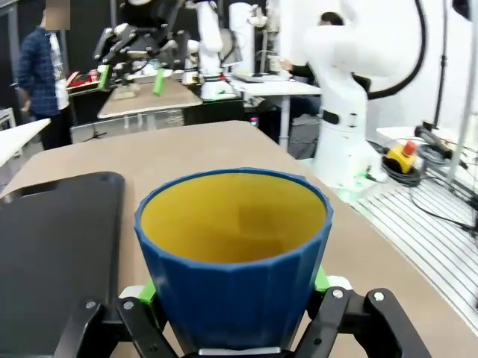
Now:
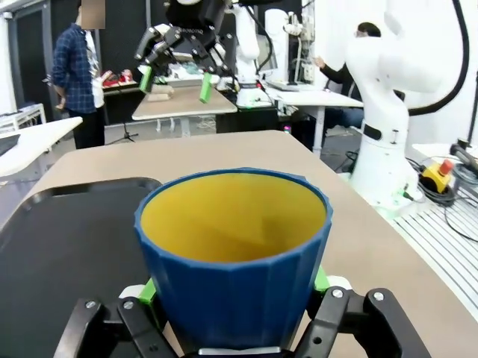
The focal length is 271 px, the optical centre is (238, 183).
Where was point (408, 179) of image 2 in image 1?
[371, 161]
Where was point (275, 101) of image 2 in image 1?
[241, 92]
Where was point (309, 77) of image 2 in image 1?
[275, 68]
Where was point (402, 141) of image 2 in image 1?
[361, 124]
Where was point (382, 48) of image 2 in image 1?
[338, 35]
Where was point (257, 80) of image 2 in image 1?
[221, 73]
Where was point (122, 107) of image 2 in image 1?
[90, 107]
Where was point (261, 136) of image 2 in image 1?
[222, 127]
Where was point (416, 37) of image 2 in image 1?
[371, 23]
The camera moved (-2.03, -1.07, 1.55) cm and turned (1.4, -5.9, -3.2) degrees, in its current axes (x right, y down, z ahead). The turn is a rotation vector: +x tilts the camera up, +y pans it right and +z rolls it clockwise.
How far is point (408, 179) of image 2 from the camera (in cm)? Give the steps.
In image 1: (371, 161)
Lens distortion: too large to triangulate
Depth by eye ≈ 59.9 cm
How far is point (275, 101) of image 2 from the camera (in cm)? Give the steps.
In image 1: (241, 92)
Lens distortion: small
Corrected for the turn = (241, 92) rotated by (-1.4, 5.9, 3.2) degrees = (274, 100)
Disparity in x = 274 - 275 = -1 px, too small to triangulate
Depth by eye ≈ 166.6 cm
